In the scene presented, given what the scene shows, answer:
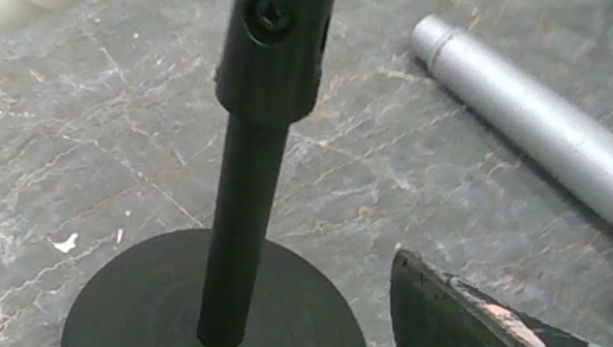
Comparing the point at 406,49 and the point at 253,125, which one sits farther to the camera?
the point at 406,49

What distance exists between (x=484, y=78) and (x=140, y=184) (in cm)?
18.5

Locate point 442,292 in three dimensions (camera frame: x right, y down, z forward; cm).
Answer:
(2.2, 2.0, 12.5)

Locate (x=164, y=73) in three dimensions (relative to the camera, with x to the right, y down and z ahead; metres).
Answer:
(-0.077, -0.054, 0.383)

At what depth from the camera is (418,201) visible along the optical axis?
1.152ft

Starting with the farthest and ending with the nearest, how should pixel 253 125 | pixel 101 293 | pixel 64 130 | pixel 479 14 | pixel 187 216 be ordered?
pixel 479 14, pixel 64 130, pixel 187 216, pixel 101 293, pixel 253 125

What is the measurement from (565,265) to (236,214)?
0.19m

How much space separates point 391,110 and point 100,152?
156mm

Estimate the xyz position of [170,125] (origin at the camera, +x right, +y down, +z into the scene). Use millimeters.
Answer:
(-68, -24, 355)

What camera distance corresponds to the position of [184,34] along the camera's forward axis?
0.41 metres

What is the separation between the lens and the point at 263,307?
0.27 m

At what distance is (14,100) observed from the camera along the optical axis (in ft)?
1.14

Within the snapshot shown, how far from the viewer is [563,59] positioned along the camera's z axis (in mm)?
464

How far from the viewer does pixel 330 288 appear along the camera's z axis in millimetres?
285

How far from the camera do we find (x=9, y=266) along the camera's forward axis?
0.910 ft

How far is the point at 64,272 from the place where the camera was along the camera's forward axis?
0.28 m

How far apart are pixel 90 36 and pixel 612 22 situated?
13.16 inches

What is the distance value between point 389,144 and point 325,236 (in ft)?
0.25

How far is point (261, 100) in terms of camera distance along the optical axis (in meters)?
0.17

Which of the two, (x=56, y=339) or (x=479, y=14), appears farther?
(x=479, y=14)

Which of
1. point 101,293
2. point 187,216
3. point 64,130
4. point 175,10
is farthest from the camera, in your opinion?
point 175,10

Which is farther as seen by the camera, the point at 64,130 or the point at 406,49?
the point at 406,49

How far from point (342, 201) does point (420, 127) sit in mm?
75
